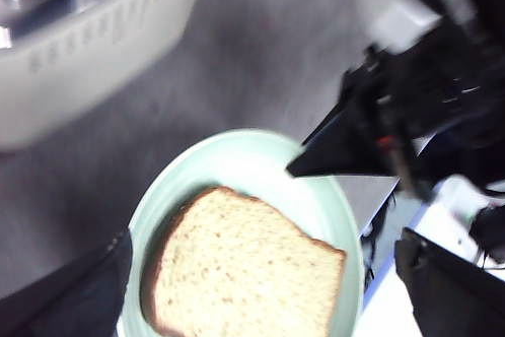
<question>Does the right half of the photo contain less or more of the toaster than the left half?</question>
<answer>less</answer>
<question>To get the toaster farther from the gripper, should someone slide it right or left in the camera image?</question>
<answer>left</answer>
